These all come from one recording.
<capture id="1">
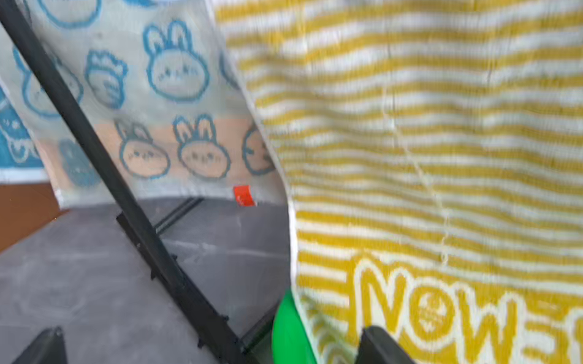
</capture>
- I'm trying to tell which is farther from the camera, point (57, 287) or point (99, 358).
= point (57, 287)
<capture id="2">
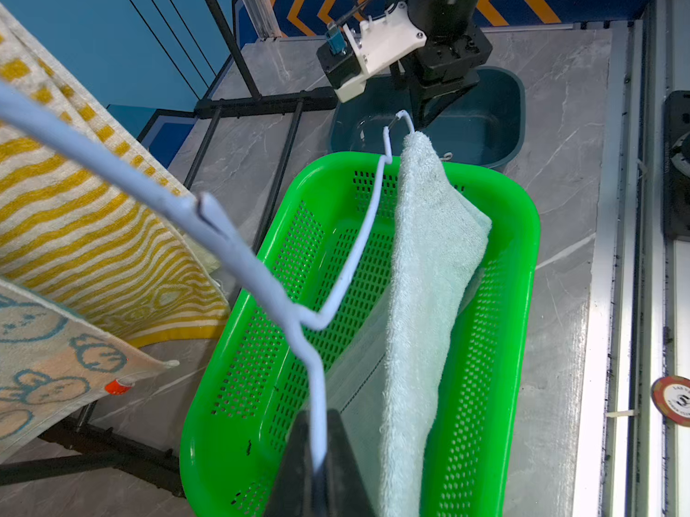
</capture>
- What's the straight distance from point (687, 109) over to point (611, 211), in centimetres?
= 16.5
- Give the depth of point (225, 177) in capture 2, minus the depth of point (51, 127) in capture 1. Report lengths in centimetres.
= 23.5
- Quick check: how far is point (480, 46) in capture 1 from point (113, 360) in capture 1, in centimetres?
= 42.2
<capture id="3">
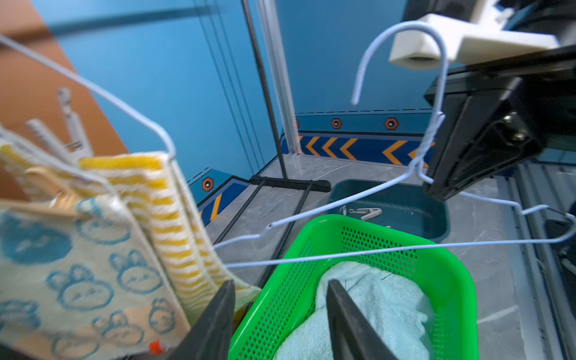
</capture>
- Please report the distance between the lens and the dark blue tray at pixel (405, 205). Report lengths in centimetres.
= 52.5
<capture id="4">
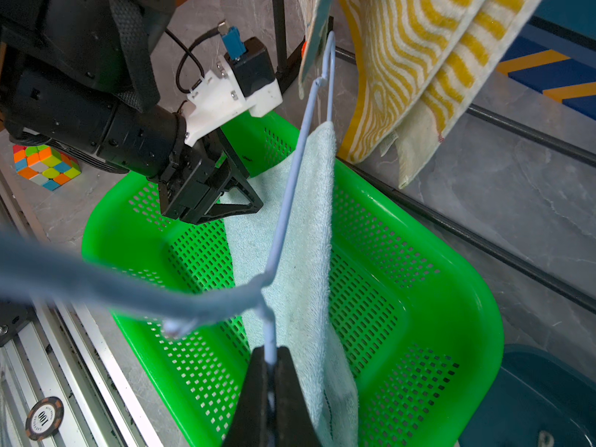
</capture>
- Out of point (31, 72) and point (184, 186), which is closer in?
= point (31, 72)
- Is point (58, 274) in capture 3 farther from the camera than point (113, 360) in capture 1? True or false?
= False
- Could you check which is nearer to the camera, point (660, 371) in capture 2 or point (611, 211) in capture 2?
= point (660, 371) in capture 2
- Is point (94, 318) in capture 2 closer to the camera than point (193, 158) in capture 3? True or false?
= True
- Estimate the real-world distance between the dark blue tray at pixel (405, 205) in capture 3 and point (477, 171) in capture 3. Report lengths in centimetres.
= 40.0
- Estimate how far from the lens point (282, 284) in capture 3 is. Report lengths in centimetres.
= 35.7
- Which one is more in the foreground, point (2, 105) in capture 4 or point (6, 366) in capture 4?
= point (2, 105) in capture 4
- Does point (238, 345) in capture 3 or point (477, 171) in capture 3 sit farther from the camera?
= point (238, 345) in capture 3
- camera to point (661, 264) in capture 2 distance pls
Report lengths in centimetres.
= 36.6
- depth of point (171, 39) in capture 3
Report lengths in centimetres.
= 50.7
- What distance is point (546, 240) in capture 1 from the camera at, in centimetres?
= 27.5
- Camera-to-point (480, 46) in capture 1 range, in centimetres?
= 18.9
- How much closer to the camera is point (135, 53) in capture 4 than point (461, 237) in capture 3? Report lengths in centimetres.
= 30.8
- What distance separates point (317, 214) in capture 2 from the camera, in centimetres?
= 41.3
